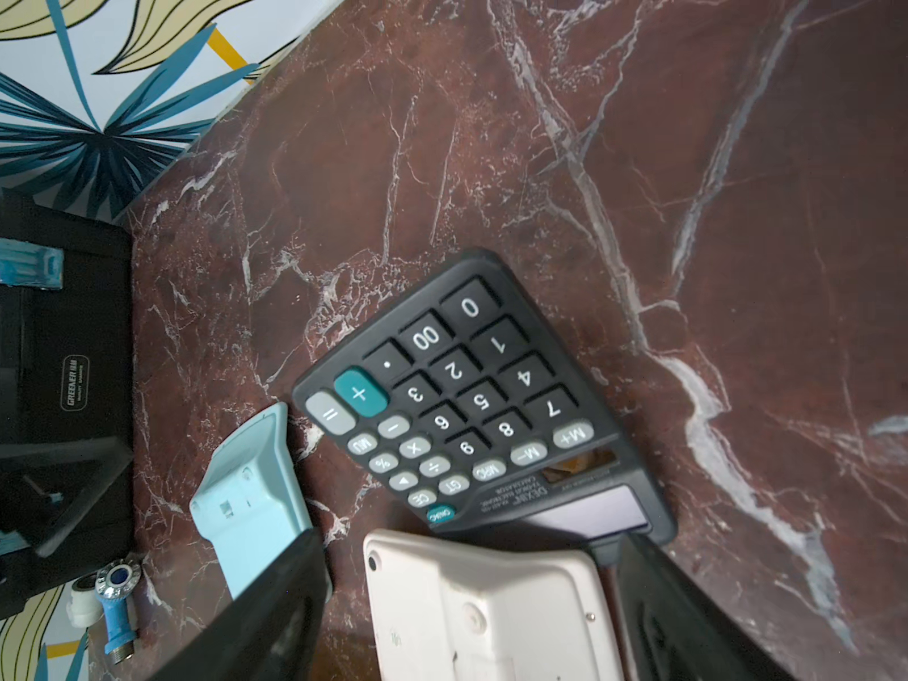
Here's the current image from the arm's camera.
The axial distance from the jaws to the black calculator at (x=452, y=395) is 7.1cm.
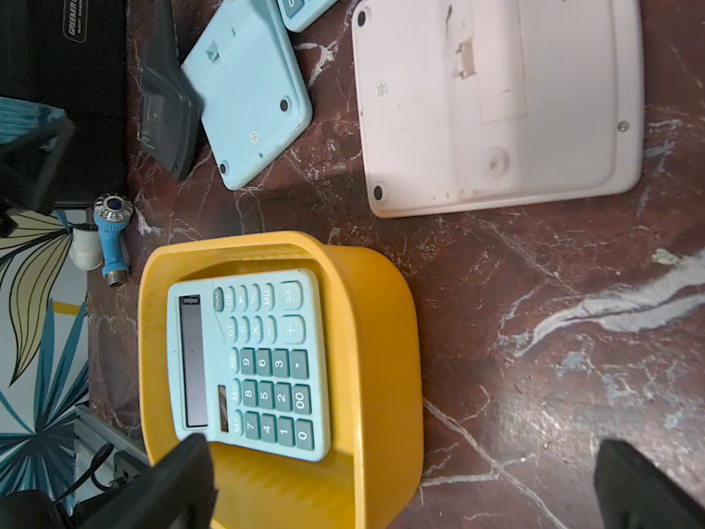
The axial distance from the jaws to the calculator at (x=243, y=345) is 17.1cm.
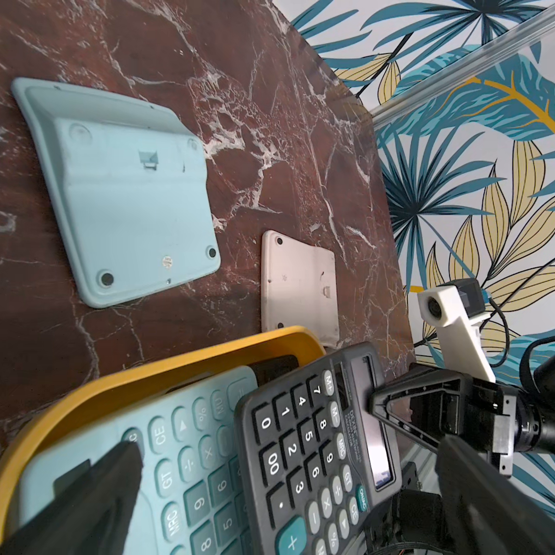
The axial distance from the jaws to the black calculator at (x=318, y=452) is 7.2cm.
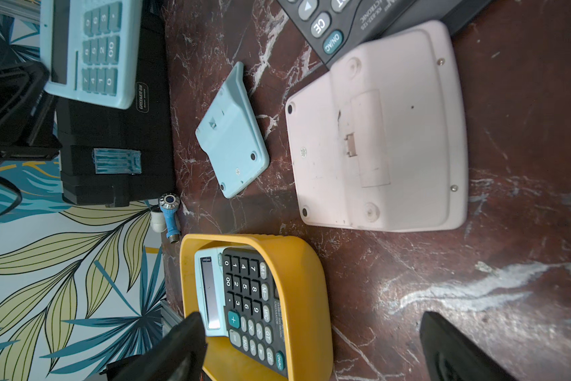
The axial distance from the jaws to the topmost light blue calculator at (x=89, y=32) is 16.3cm.
